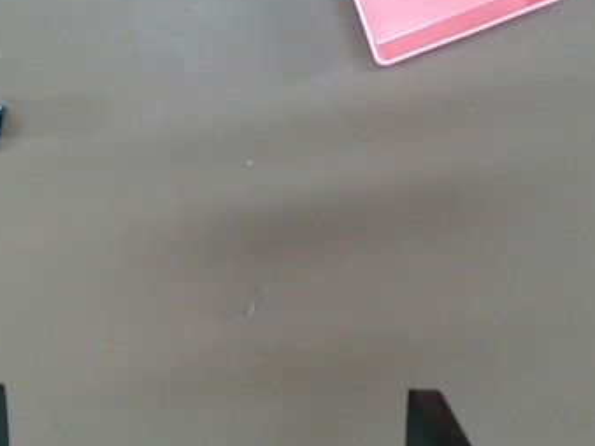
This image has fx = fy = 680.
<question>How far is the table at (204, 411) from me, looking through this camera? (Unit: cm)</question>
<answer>~64.5 cm</answer>
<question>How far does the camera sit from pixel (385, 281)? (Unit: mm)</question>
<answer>~609 mm</answer>
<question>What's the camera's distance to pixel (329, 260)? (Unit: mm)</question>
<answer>~602 mm</answer>
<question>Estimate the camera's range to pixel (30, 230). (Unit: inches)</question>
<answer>~23.2 in</answer>
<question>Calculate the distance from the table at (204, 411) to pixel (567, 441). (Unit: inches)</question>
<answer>~13.2 in</answer>
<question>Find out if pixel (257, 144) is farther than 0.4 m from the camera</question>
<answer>yes</answer>
